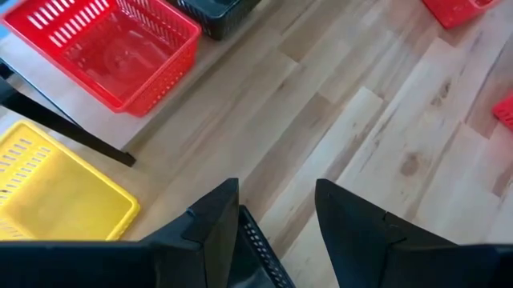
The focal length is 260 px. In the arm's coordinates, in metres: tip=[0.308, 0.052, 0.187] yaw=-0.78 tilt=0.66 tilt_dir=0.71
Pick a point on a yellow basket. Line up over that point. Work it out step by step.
Yellow basket: pixel (65, 204)
Spot straight below the gripper: (258, 215)
Error right in the image ≈ -0.218 m
Error up in the image ≈ 0.011 m
Image right, in the arm's axes = (cos(yaw), sin(yaw)) = (cos(-0.78), sin(-0.78)) = (0.711, -0.703)
Image up, in the arm's axes = (-sin(yaw), cos(yaw)) = (0.703, 0.711)
Move = error right × image right + error up × image up = -0.218 × (0.711, -0.703) + 0.011 × (0.703, 0.711) = (-0.147, 0.161) m
New position = tip + move = (0.308, 0.052) + (-0.147, 0.161) = (0.161, 0.213) m
Distance to move = √((-0.147)² + 0.161²) = 0.218 m
Lined up before moving (within 0.02 m)? 0.218 ≥ 0.02, so no
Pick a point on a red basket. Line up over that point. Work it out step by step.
Red basket: pixel (120, 43)
Spot straight below the gripper: (258, 215)
Error right in the image ≈ -0.167 m
Error up in the image ≈ 0.197 m
Image right, in the arm's axes = (cos(yaw), sin(yaw)) = (cos(-0.78), sin(-0.78)) = (0.711, -0.703)
Image up, in the arm's axes = (-sin(yaw), cos(yaw)) = (0.703, 0.711)
Move = error right × image right + error up × image up = -0.167 × (0.711, -0.703) + 0.197 × (0.703, 0.711) = (0.020, 0.257) m
New position = tip + move = (0.308, 0.052) + (0.020, 0.257) = (0.328, 0.309) m
Distance to move = √(0.020² + 0.257²) = 0.258 m
Lined up before moving (within 0.02 m)? 0.258 ≥ 0.02, so no
